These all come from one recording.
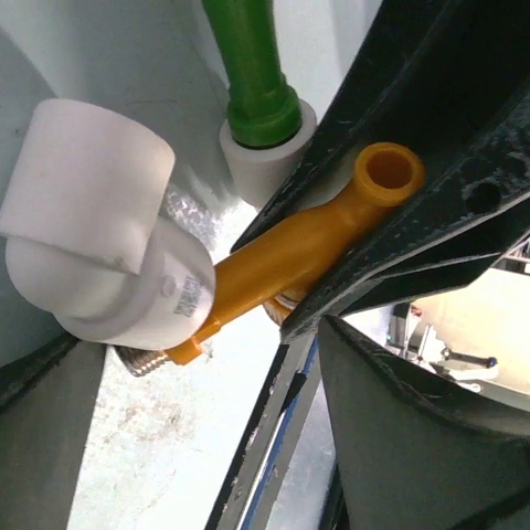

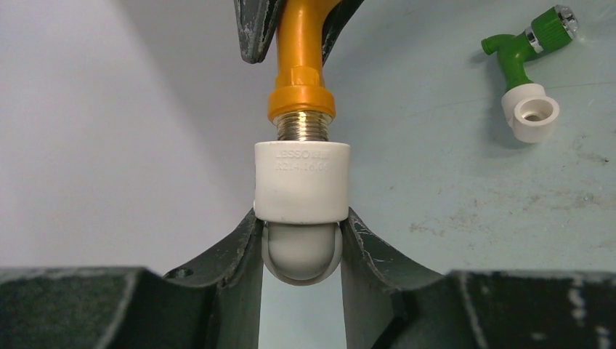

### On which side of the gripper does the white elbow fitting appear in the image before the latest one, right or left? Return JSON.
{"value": "left"}

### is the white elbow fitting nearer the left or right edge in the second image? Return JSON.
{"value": "right"}

